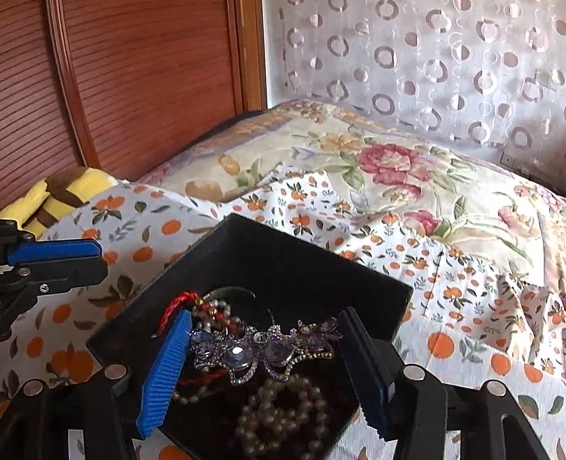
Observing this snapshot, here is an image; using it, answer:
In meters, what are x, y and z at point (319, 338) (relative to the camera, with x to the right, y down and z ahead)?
(0.014, 0.040, 0.106)

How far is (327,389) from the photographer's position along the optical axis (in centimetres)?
14.3

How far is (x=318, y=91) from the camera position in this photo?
6.368ft

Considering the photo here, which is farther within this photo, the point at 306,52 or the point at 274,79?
the point at 274,79

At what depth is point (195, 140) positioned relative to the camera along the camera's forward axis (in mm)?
1045

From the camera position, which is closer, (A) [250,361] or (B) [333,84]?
(A) [250,361]

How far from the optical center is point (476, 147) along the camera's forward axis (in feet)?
5.044

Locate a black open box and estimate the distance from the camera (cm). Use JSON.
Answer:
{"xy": [295, 262], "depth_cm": 18.1}

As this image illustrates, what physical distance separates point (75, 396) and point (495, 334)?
0.560 meters

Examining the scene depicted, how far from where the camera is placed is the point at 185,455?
0.126m

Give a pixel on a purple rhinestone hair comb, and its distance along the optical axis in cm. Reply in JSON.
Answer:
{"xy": [261, 351], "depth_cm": 10.3}

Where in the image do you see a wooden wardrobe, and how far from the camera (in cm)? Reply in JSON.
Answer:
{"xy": [73, 39], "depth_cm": 52.2}

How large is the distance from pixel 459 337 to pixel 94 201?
16.30 inches

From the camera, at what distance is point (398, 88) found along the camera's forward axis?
5.350ft

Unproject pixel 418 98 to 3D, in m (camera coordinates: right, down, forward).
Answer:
(0.853, -0.819, 1.597)

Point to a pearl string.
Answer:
(281,426)

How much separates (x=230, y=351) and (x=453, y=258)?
2.107 feet

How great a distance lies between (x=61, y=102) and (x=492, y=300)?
45.52 inches

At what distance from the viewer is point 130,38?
67.3 centimetres

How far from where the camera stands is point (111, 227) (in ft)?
0.935

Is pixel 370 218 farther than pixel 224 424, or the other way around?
pixel 370 218
